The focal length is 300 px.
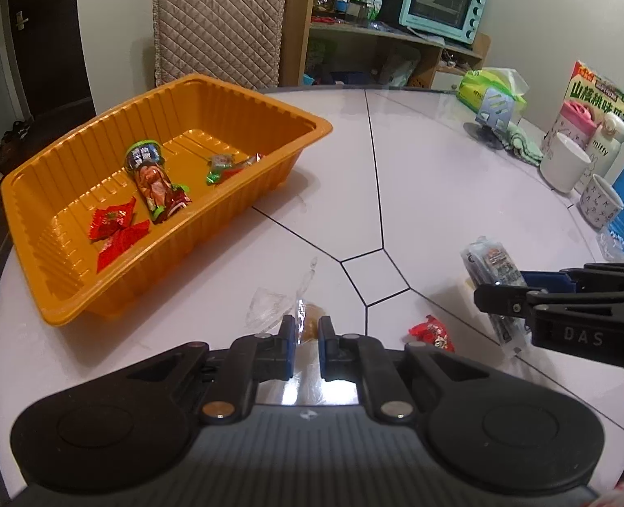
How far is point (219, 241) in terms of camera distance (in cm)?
24.9

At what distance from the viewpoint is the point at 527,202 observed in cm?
36.3

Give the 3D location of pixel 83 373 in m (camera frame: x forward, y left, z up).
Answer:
(0.160, 0.163, -0.087)

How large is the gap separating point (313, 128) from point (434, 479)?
0.274 meters

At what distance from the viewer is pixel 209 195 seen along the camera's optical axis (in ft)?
0.608

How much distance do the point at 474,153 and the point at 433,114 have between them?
0.128 metres

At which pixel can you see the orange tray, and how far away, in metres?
(50, 218), 0.229 metres

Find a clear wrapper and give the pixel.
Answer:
(309, 316)

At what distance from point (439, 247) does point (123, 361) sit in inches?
11.39

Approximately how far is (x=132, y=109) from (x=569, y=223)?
0.629m

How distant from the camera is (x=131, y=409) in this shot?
0.054 metres

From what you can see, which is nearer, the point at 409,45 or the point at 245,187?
the point at 245,187

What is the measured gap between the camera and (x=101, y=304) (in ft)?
0.537

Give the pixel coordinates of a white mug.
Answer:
[565, 161]

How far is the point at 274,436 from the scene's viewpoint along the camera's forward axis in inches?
2.08

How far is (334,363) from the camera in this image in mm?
97

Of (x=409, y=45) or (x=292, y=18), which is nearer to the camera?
(x=292, y=18)

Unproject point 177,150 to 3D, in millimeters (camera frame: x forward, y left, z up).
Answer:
(316, 156, 119)

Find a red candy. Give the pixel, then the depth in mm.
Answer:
(434,332), 198 mm

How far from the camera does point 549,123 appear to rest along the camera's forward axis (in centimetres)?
89.3

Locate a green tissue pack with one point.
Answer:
[491,87]

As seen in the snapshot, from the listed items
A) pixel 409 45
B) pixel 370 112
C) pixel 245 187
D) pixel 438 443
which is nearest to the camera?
pixel 438 443
